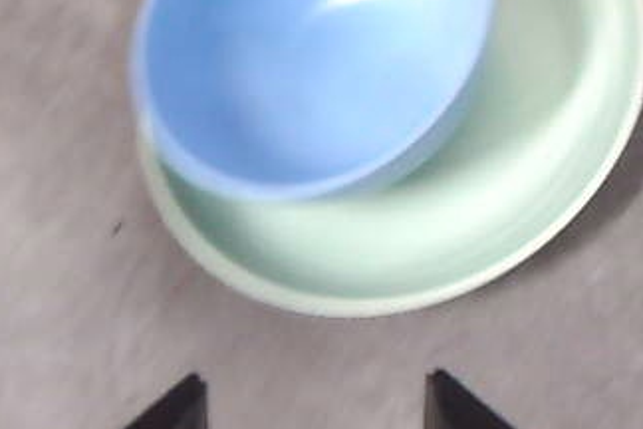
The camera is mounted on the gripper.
[request] Tell me whether the green plate at (562, 82) is left or right of the end effector.
[reply] right
[request] how far forward must the claw go to be level with the blue bowl at (316, 20)
[reply] 27 centimetres
